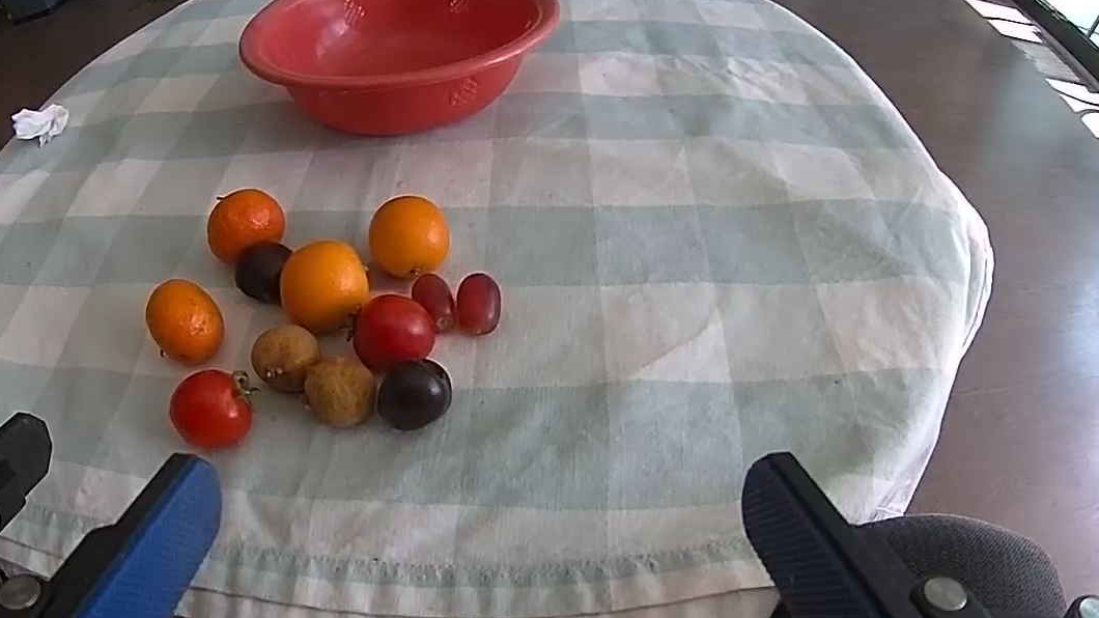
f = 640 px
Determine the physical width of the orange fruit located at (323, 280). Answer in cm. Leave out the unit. 4.0
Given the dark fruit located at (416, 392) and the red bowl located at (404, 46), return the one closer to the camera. dark fruit
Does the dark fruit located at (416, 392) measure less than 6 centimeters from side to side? yep
